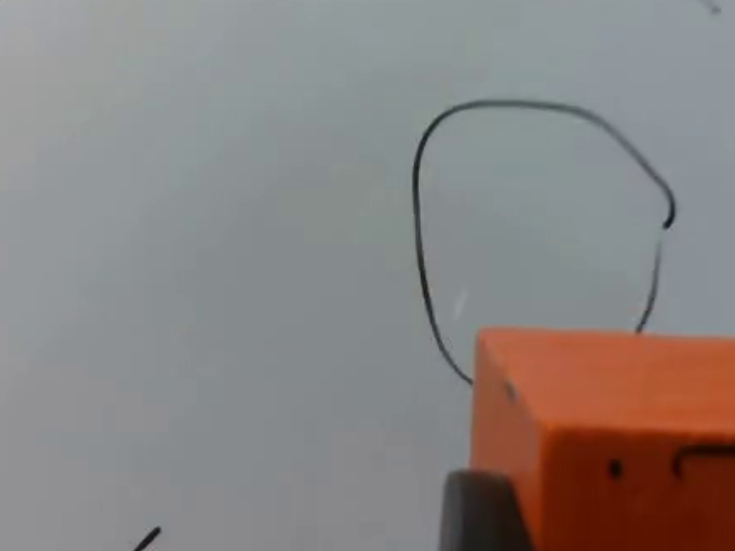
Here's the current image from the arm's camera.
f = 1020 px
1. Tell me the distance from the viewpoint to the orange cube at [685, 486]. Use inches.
The depth is 3.9 inches.
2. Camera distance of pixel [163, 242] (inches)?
The depth is 13.3 inches.
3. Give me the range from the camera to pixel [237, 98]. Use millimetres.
Pixel [237, 98] sits about 353 millimetres away.
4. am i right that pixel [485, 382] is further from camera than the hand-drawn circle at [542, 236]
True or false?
false
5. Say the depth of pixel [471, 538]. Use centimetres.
9.8 centimetres.
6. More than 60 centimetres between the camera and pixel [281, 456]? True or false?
false
